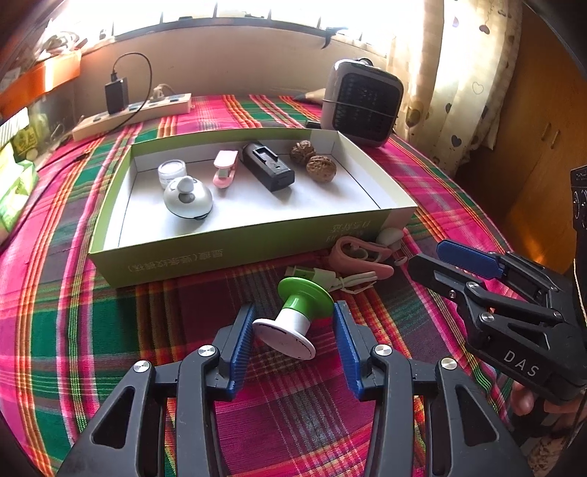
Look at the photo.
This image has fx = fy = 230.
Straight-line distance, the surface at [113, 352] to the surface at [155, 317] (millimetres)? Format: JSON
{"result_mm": 38}
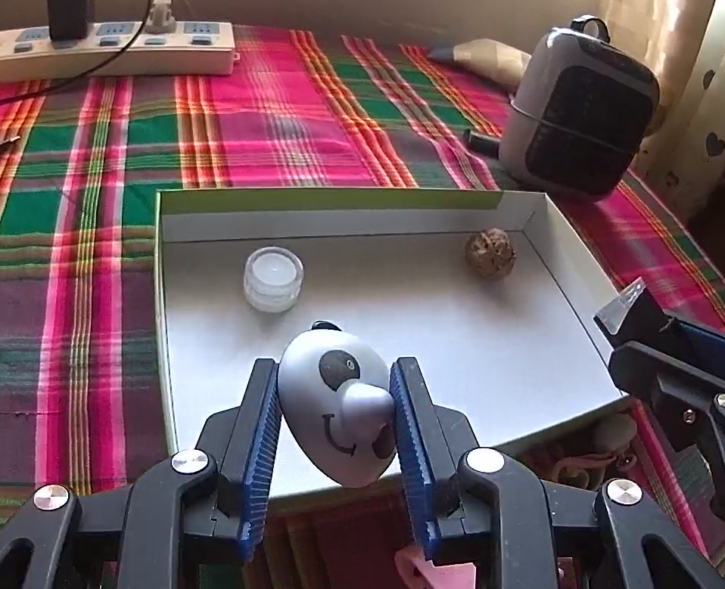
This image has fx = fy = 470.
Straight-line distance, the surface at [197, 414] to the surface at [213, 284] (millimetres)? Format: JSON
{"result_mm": 69}
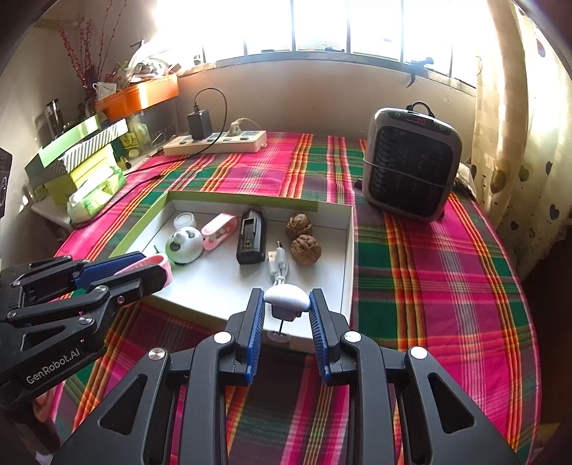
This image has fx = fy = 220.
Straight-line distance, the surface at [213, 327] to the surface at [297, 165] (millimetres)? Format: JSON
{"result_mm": 301}
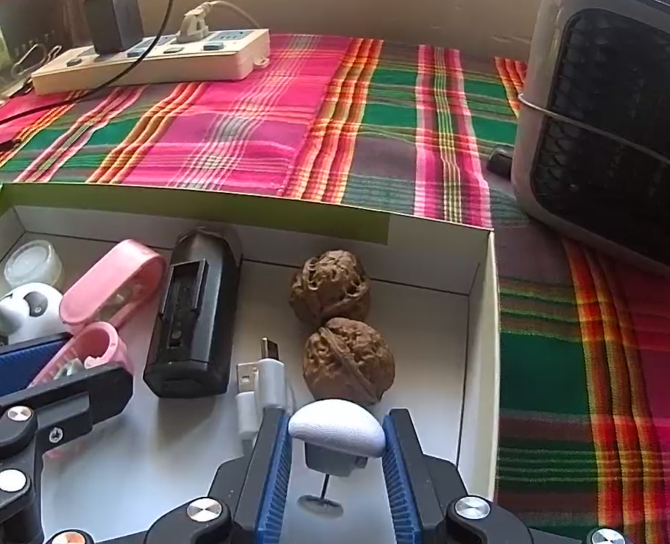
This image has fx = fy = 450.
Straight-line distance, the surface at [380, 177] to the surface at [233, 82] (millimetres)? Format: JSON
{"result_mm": 187}
